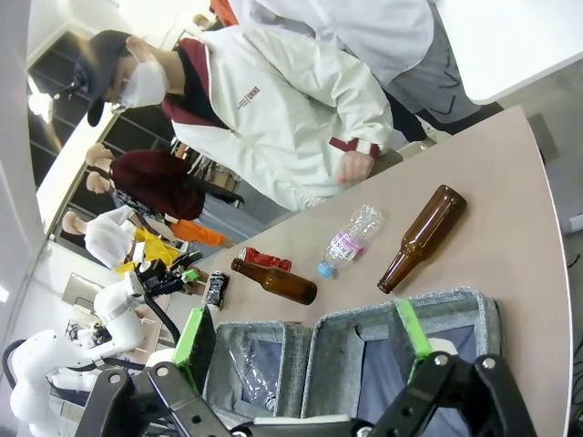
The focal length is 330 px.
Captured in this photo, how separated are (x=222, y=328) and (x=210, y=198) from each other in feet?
5.10

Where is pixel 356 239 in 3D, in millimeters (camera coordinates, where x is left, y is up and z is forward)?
(-128, -26, 646)

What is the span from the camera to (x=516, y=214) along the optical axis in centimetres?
39.7

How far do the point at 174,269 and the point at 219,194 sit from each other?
1.44 meters

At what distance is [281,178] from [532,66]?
659 millimetres

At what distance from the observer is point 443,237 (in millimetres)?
490

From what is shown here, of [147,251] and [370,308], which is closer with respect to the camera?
[370,308]

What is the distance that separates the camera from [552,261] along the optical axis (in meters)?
0.33

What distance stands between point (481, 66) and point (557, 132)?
3.787 feet

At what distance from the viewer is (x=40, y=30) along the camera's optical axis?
304.6 cm

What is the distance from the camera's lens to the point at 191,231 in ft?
9.37

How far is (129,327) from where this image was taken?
807 millimetres

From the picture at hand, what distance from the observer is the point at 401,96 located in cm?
118.4

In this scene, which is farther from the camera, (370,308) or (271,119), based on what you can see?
(271,119)

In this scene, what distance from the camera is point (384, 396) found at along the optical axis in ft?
1.47

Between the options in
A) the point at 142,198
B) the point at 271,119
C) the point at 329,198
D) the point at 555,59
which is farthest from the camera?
the point at 142,198

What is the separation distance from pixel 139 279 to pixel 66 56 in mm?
5118

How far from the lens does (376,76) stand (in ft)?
3.39

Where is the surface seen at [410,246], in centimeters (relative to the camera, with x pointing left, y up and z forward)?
(-18.6, -3.1, 49.6)

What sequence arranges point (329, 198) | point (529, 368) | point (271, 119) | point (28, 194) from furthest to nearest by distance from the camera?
1. point (28, 194)
2. point (329, 198)
3. point (271, 119)
4. point (529, 368)

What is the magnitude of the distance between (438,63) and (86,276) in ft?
16.76

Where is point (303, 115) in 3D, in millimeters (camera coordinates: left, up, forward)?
(-28, 263, 751)
